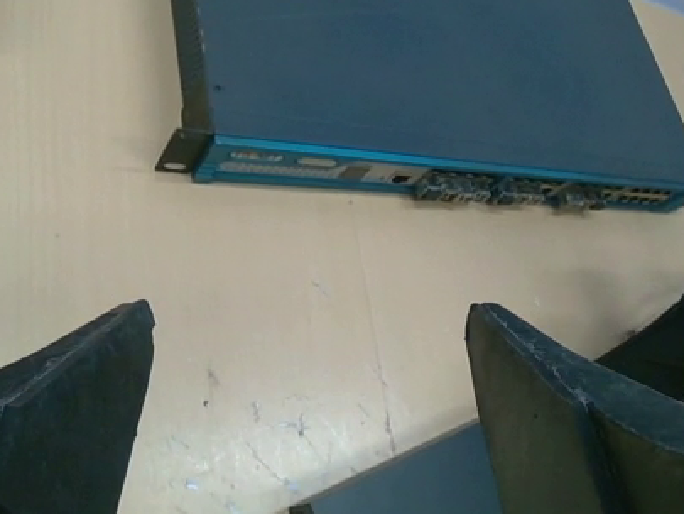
Prompt: Given 30 in, is point (61, 0) nearer the camera than that? Return JSON.
Response: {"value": true}

Prompt: How far apart, point to point, are point (308, 273) and point (245, 418) (inches)? Return JSON.
Response: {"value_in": 3.6}

Prompt: How far does the camera sit from point (306, 453) (inches)? Return JSON.
Response: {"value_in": 13.2}

Prompt: Camera-to-point (233, 262) range (inches)? Return JSON.
Response: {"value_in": 14.1}

Prompt: how far away is point (308, 273) from the camera in this shot
Answer in inches. Return JSON.
Response: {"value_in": 14.9}

